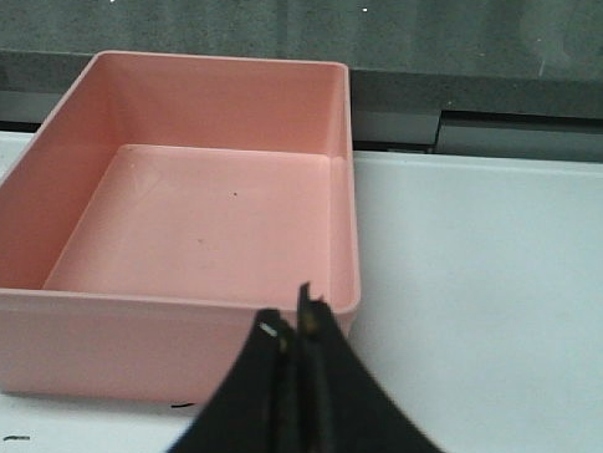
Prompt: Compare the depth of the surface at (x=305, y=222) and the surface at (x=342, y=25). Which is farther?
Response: the surface at (x=342, y=25)

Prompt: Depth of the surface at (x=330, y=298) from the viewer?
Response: roughly 18.8 inches

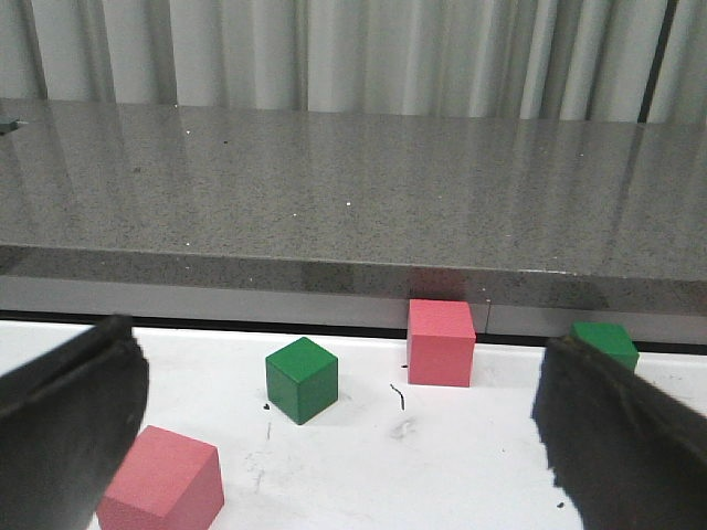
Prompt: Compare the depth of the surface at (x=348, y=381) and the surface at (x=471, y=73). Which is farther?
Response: the surface at (x=471, y=73)

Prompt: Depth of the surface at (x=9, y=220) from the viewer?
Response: roughly 24.9 inches

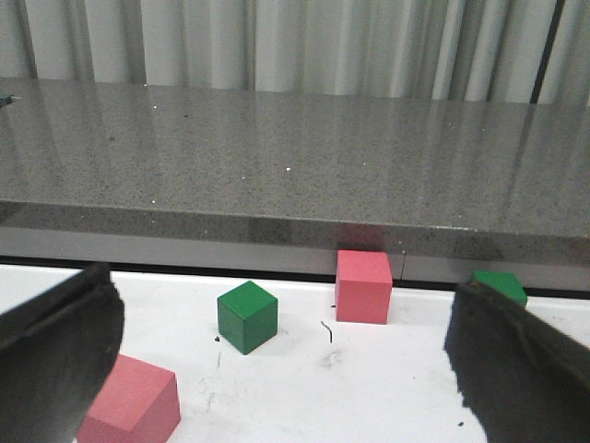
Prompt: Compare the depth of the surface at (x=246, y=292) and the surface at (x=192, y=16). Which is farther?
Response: the surface at (x=192, y=16)

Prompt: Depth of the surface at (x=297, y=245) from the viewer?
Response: roughly 22.6 inches

